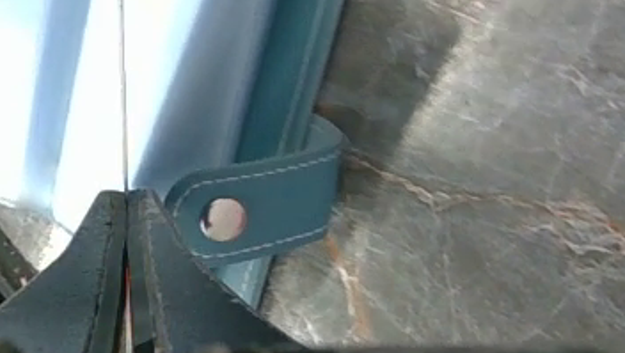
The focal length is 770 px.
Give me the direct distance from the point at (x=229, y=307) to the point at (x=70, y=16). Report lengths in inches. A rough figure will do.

6 in

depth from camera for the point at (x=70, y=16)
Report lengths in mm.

207 mm

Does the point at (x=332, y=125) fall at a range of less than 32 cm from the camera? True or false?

True

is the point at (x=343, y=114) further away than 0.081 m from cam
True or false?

True

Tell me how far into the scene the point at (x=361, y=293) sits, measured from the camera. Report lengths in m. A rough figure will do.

0.19 m

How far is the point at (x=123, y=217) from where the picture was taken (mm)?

123 mm

